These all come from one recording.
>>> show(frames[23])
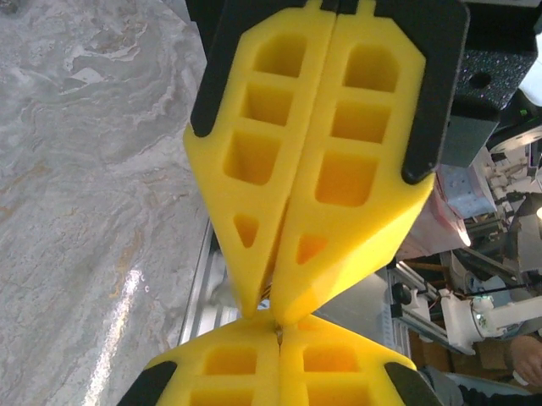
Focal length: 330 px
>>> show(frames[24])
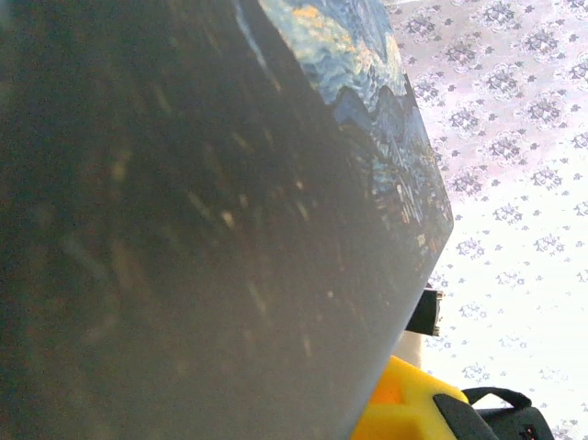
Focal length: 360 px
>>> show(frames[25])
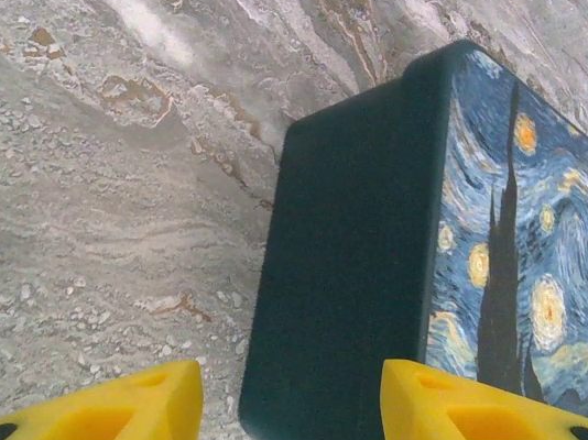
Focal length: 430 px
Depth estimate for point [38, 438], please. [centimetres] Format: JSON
{"estimate_cm": 6.0}
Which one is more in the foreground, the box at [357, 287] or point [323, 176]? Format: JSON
{"estimate": "box at [357, 287]"}
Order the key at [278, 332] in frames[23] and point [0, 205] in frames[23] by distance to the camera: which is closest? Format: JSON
{"estimate": "key at [278, 332] in frames[23]"}
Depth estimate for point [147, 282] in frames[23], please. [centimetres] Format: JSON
{"estimate_cm": 35.2}
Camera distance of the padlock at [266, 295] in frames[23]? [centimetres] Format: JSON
{"estimate_cm": 6.8}
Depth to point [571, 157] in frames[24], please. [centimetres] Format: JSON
{"estimate_cm": 61.3}
